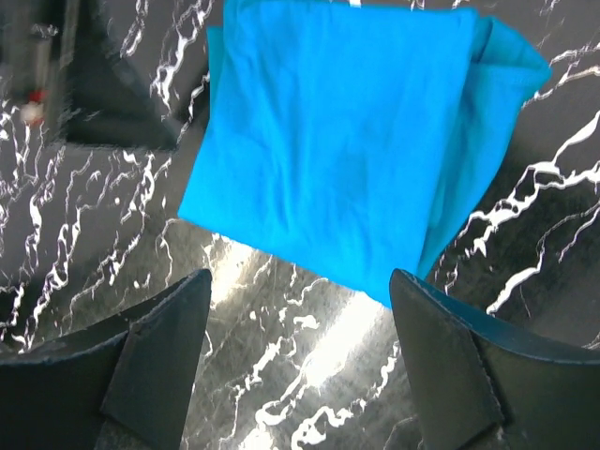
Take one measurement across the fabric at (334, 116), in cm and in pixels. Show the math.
True span ≈ 24.9 cm
Edge pixels: (209, 63), (489, 183)
Apparent span = √((489 - 209)² + (183 - 63)²) = 305 px
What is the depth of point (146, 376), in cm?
8.8
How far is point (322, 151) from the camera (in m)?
0.279
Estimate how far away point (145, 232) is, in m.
0.377
